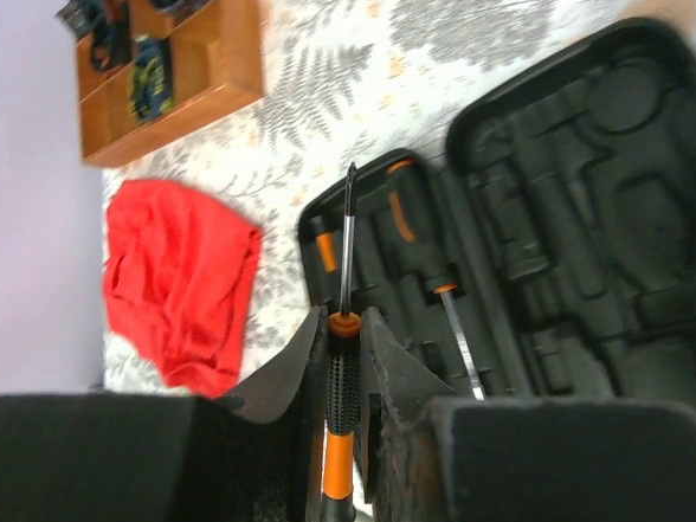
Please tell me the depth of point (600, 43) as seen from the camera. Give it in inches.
10.0
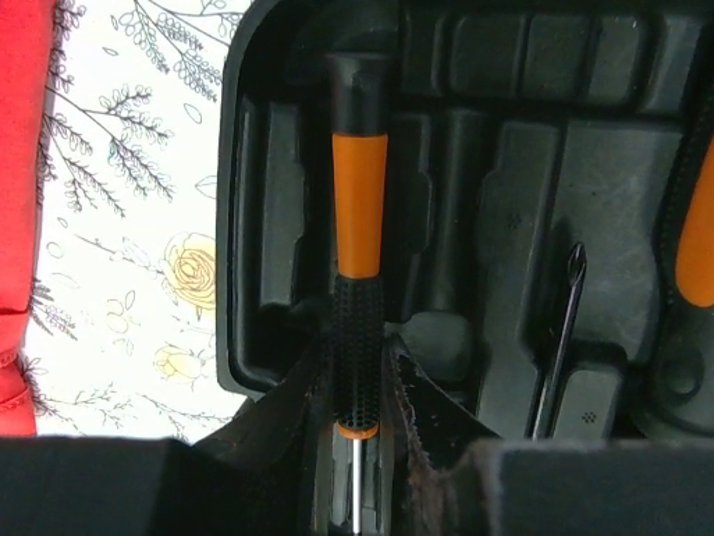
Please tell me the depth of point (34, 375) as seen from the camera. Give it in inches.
8.3
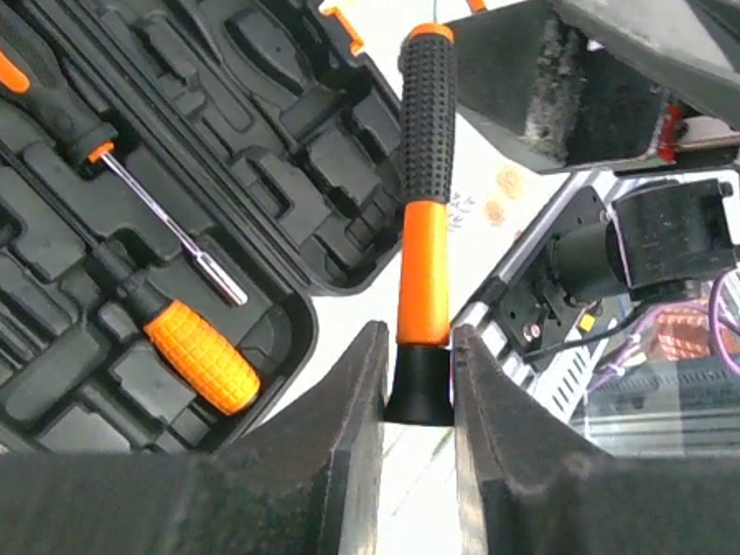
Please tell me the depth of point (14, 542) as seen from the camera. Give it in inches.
1.3
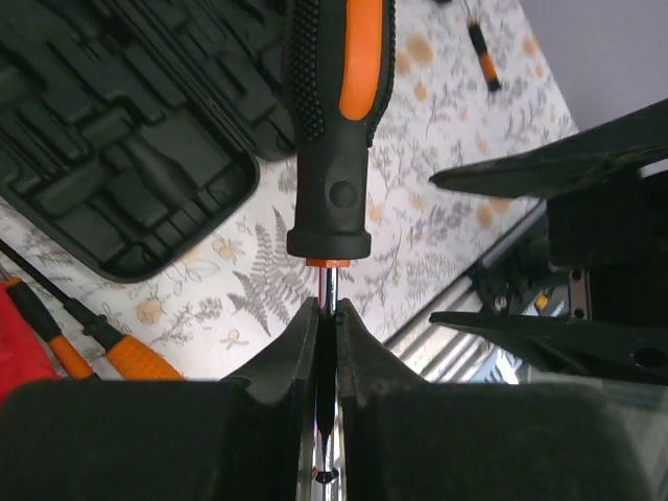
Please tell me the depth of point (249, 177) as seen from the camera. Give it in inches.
12.7
